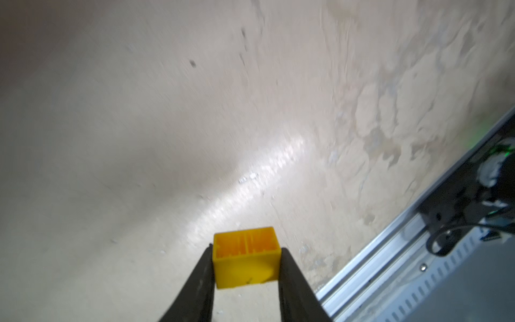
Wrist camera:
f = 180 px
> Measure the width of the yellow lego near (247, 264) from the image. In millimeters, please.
31
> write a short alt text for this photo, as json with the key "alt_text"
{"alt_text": "a yellow block between two black gripper fingers above a pale, marked surface, with a metal rail and dark clutter to the right"}
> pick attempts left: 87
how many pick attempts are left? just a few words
87 pick attempts
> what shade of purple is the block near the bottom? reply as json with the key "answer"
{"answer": "the block isn't purple, it's yellow"}
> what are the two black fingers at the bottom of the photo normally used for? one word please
gripping
